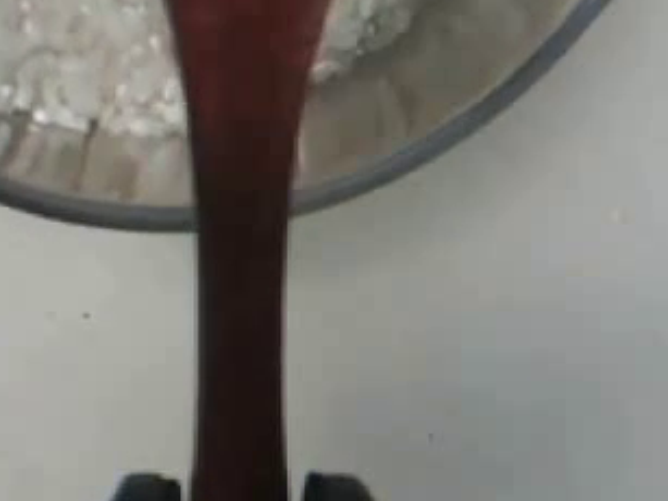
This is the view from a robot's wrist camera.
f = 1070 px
In terms of distance to the camera, between the spot at pixel <662, 5> and the spot at pixel <177, 88> the larger belongs to the spot at pixel <662, 5>.
The spot at pixel <449, 395> and the spot at pixel <357, 253> sit about 56 mm from each other.
Measured from the camera, the spot at pixel <357, 253> is 238 mm away.
The depth of the spot at pixel <638, 454> is 328 mm.
Relative to the camera, the spot at pixel <449, 395> sits at a depth of 275 mm.
Of the spot at pixel <231, 271> and the spot at pixel <568, 22>, the one farther from the camera is the spot at pixel <568, 22>.
